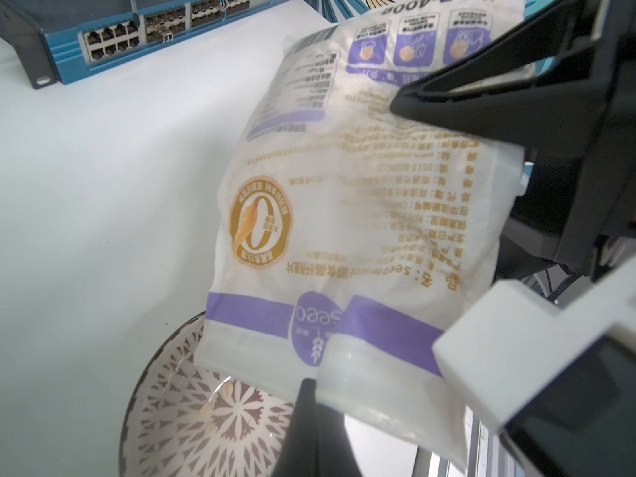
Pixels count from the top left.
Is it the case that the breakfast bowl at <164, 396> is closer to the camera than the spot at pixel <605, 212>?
No

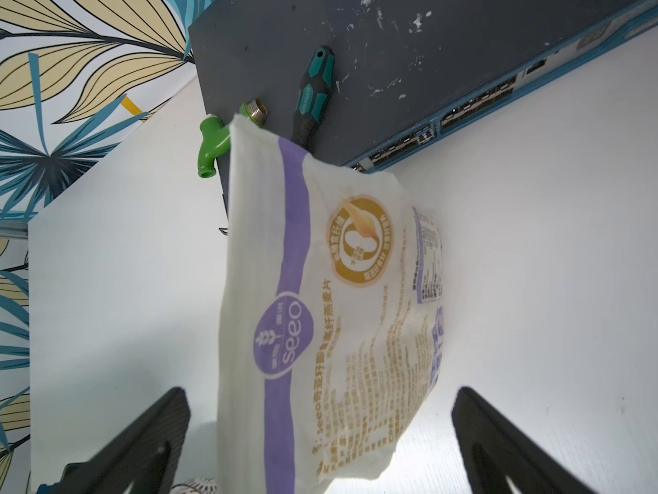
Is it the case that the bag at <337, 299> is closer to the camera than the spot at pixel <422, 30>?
Yes

